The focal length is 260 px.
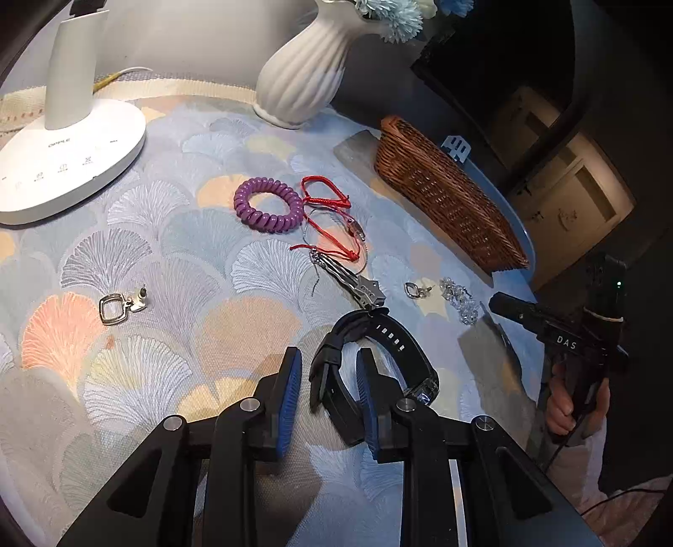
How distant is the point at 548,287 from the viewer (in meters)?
2.135

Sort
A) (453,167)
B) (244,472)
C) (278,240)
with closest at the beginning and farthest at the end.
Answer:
(244,472)
(278,240)
(453,167)

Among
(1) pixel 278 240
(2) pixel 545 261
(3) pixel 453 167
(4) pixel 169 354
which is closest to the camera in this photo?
(4) pixel 169 354

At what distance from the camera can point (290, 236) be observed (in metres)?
0.175

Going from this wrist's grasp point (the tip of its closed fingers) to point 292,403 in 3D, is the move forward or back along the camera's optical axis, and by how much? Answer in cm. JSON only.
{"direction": "back", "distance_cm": 4.2}

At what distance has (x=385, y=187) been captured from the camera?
30.3cm

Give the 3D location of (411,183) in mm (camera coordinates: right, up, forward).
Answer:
(102, 132, 302)

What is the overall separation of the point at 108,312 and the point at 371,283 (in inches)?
6.30

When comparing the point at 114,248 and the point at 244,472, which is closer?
the point at 244,472

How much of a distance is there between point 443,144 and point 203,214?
0.580 metres

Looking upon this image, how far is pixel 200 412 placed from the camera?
3.59 inches

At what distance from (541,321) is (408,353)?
0.508 ft

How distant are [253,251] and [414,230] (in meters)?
0.196

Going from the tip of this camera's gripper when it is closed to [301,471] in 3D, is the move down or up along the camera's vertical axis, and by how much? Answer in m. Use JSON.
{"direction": "down", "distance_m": 0.051}

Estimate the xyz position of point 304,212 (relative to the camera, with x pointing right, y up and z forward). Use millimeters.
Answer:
(-20, 57, 194)

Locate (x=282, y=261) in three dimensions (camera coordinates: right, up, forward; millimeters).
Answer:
(-30, 15, 159)

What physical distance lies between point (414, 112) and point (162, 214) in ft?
1.963

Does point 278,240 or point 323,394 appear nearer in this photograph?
point 323,394

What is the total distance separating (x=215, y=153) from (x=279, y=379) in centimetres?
18.9

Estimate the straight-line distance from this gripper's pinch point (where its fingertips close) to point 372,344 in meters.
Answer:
0.034

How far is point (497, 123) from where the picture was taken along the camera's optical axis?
49.6 cm

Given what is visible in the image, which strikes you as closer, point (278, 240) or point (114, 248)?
point (114, 248)

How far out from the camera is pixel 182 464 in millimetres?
49

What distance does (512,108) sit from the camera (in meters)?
0.446

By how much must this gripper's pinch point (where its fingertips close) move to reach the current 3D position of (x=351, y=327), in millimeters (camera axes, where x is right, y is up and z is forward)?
(11, 13, 8)

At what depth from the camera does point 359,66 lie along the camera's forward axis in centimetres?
32.9

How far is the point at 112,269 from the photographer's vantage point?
9.8cm
